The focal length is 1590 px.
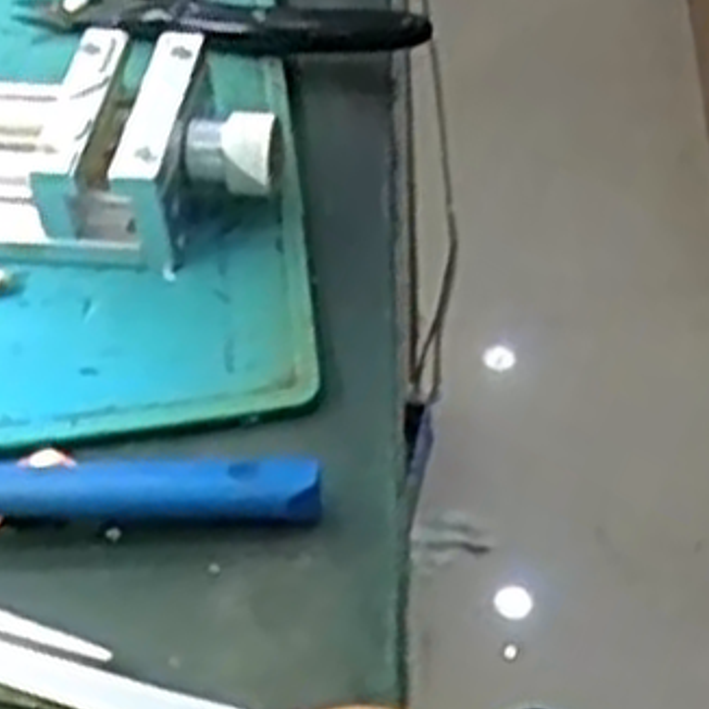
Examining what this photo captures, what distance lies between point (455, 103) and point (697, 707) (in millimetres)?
642

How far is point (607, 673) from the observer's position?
3.986ft

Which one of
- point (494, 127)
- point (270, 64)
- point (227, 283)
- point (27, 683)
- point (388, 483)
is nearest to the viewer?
point (27, 683)

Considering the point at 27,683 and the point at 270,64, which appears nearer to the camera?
the point at 27,683

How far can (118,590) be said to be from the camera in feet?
1.104

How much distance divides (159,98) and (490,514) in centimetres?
90.7

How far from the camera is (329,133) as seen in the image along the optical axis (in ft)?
1.438

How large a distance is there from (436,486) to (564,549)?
12.0cm

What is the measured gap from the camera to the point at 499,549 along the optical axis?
1257 mm

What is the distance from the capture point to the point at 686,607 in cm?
119.5

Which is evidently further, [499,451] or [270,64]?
[499,451]

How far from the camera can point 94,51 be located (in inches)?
16.17

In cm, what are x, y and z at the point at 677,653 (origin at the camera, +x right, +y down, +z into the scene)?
(24.3, 22.5, 119.6)

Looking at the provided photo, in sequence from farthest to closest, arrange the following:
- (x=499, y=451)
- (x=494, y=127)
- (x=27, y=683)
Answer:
(x=494, y=127) → (x=499, y=451) → (x=27, y=683)

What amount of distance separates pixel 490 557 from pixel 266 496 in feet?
3.075

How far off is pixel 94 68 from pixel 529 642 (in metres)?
0.884

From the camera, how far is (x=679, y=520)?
124.5 cm

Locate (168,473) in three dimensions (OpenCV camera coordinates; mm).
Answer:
(-40, 26, 345)

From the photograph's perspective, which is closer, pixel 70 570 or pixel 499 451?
pixel 70 570

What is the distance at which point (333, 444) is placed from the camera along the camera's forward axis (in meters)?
0.361

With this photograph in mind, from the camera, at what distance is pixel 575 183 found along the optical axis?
150.8cm

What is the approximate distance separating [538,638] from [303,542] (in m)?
0.906

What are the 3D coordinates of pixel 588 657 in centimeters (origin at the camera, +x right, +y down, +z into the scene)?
(17.8, 23.1, 121.1)
